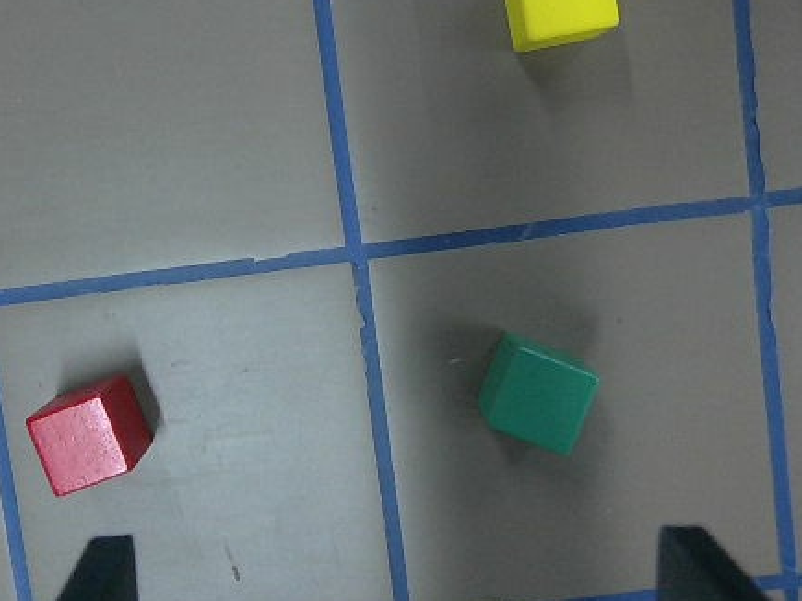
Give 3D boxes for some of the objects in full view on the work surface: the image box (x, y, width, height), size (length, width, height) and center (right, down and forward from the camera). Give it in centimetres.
red cube: [26, 376, 127, 120], [5.5, 5.3, 4.9], [-18.1, 7.5, 50.2] cm

